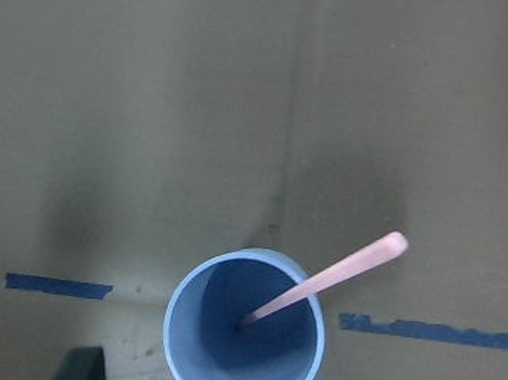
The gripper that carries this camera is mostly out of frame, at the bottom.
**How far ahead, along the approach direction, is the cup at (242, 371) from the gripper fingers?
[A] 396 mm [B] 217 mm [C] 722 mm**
[B]

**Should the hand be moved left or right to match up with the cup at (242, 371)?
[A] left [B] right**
[A]

